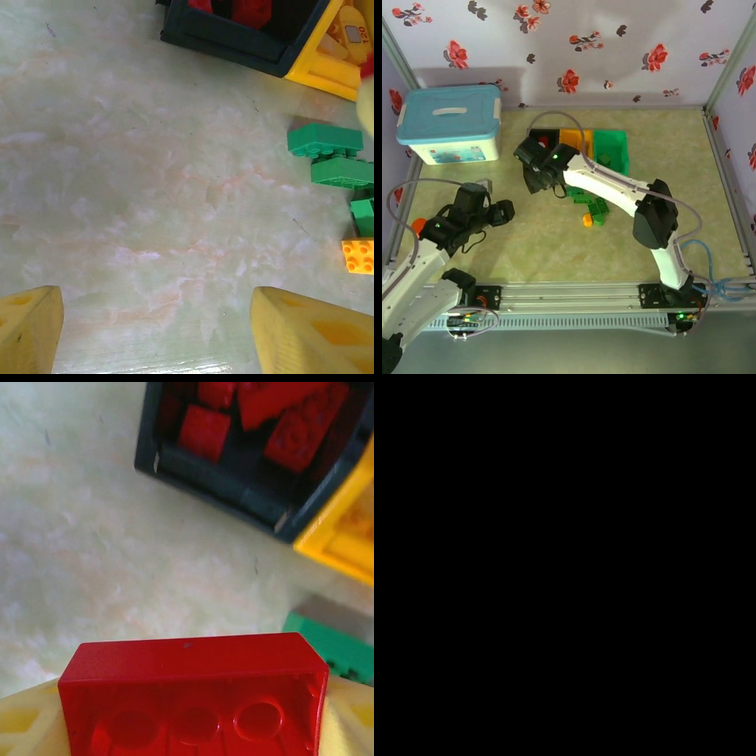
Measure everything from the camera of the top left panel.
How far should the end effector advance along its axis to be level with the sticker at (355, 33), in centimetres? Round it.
28 cm
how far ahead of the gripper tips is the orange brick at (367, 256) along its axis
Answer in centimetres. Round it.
15 cm
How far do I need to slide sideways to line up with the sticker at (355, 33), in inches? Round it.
Right by 8 in
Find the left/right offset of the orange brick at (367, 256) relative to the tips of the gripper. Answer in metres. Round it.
Right by 0.19 m
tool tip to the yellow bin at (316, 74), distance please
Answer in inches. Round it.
11 in
